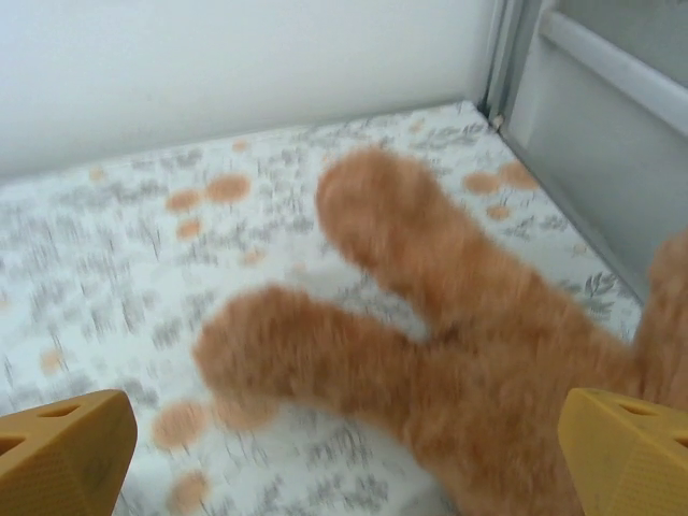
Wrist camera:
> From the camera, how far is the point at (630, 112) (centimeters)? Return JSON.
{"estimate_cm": 36.1}
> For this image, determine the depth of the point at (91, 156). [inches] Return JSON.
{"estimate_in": 18.5}
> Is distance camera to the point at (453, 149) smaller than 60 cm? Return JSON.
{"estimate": true}
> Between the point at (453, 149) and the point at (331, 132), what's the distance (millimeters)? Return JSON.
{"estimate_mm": 124}
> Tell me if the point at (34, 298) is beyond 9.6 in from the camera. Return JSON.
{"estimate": true}
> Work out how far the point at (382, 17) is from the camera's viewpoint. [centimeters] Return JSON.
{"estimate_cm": 43.9}
